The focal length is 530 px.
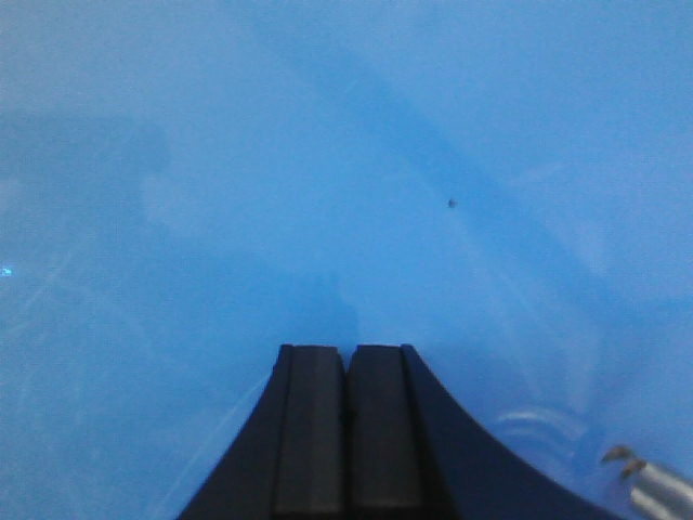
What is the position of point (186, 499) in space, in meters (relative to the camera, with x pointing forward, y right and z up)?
(0.121, -0.036, -0.058)

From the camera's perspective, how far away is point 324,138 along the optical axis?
12.8 centimetres

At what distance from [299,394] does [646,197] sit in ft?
0.310

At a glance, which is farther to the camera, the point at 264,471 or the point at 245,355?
the point at 245,355

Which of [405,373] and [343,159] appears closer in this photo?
[405,373]

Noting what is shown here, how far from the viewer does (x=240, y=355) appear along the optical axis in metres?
0.125

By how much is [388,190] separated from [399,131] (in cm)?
1.4

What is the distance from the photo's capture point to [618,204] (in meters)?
0.128

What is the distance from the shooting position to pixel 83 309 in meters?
0.124

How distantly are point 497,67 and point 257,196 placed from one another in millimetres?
66

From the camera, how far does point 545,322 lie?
0.126 metres

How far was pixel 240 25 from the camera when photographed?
12.8 centimetres

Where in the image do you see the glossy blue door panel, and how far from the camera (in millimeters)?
[326, 163], 128 millimeters

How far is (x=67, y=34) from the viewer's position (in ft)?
0.411

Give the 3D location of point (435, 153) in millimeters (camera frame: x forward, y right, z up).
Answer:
(128, 22, 21)

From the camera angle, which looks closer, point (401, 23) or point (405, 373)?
point (405, 373)

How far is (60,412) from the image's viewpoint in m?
0.123

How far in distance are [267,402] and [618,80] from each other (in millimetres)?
110
